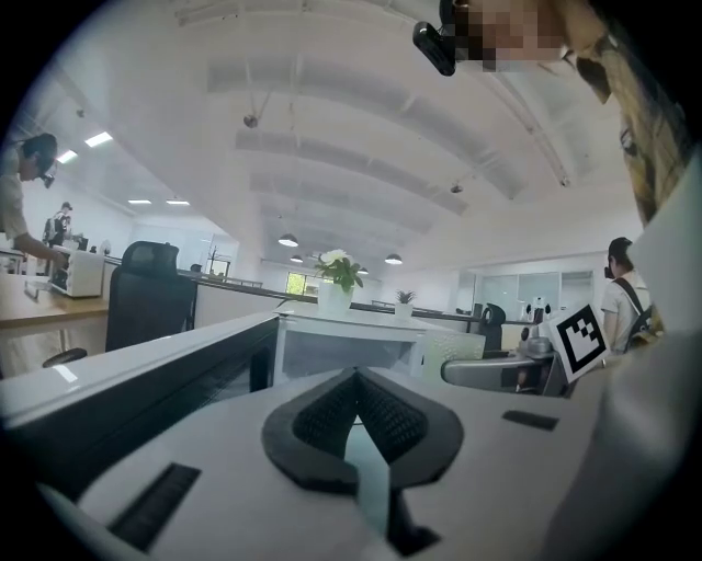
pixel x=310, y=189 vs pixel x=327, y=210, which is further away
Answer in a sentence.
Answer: Between pixel x=310, y=189 and pixel x=327, y=210, the one lying at greater depth is pixel x=327, y=210.
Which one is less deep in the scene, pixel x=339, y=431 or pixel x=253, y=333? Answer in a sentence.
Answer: Measured from the camera, the closer of pixel x=339, y=431 and pixel x=253, y=333 is pixel x=339, y=431.
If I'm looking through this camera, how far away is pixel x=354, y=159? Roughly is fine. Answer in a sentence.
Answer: Pixel x=354, y=159 is at a depth of 2.9m.
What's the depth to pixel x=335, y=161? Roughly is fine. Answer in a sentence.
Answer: The range from the camera to pixel x=335, y=161 is 3.0m.
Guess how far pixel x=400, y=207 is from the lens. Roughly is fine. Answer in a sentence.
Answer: The distance from the camera to pixel x=400, y=207 is 4.0m.
